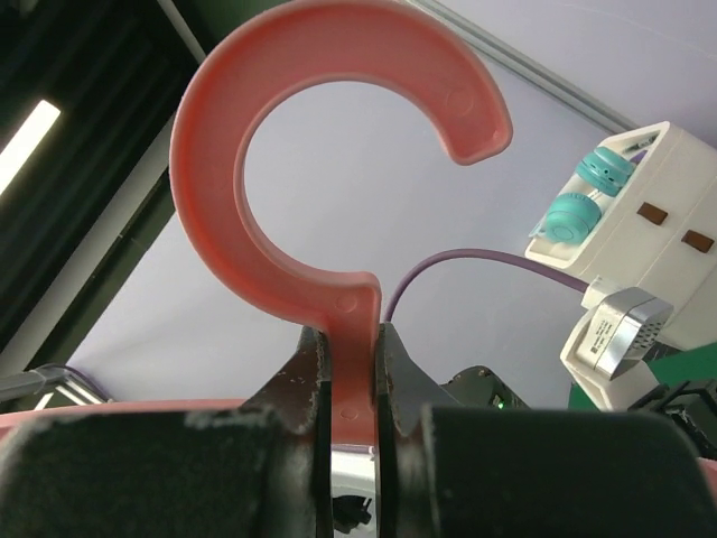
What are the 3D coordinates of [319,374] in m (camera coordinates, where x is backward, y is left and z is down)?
(-0.095, 0.009, 0.022)

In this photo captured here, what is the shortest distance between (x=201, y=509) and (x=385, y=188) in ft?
2.861

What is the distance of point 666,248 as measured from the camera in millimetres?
653

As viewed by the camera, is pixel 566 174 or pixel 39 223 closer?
pixel 566 174

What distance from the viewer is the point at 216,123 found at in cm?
9.1

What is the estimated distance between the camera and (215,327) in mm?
874

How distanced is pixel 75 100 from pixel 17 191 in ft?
1.686

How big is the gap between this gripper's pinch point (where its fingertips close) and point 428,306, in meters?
0.728

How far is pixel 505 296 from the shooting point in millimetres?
859

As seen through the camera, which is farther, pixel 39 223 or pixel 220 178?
pixel 39 223

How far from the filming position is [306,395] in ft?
0.277

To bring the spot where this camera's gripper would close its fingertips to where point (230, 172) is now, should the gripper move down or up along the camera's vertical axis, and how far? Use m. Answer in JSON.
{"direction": "up", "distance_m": 0.042}

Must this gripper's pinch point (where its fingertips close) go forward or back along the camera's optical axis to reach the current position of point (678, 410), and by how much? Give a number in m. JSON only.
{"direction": "forward", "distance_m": 0.064}

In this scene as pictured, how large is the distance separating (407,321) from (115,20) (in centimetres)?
228.9

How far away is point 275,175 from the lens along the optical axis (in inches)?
35.13

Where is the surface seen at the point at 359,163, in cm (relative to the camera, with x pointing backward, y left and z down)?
(-88.8, 0.8, -22.4)

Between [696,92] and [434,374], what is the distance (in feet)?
2.153

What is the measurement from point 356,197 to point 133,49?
2083 mm

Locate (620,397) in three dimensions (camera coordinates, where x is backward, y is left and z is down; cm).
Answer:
(-24.1, -14.3, 6.8)

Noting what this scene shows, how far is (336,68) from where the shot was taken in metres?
0.089

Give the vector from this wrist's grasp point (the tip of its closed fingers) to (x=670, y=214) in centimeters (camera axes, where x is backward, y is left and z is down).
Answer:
(-49.9, -46.2, -10.8)

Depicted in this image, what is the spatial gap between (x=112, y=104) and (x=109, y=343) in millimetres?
1873

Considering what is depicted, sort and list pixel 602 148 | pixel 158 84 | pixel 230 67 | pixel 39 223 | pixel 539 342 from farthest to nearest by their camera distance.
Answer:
pixel 158 84, pixel 39 223, pixel 539 342, pixel 602 148, pixel 230 67

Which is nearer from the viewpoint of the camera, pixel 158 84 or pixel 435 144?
pixel 435 144

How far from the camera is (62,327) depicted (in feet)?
7.925

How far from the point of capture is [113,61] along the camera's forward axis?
86.23 inches

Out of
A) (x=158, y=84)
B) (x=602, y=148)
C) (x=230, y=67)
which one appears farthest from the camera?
(x=158, y=84)
